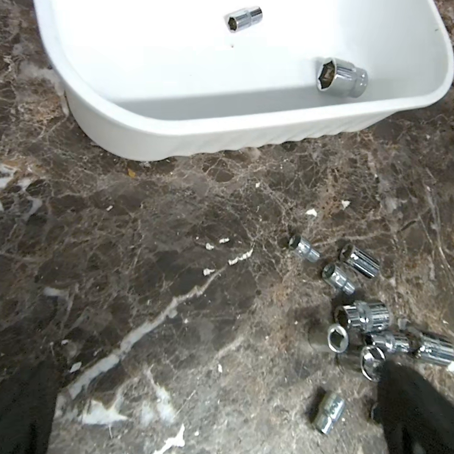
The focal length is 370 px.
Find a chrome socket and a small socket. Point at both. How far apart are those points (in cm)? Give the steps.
Chrome socket: at (358, 259), depth: about 23.3 cm
Small socket: at (244, 18), depth: about 25.6 cm
Difference across the image: about 16.6 cm
Depth difference = 25.6 - 23.3 = 2.3 cm
Straight-line distance = sqrt(difference across the image^2 + depth difference^2) = sqrt(16.6^2 + 2.3^2) = 16.8 cm
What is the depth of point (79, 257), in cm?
18.3
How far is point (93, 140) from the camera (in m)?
0.204
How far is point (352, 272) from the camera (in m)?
0.237
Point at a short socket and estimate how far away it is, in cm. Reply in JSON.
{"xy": [303, 247], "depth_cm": 22.0}
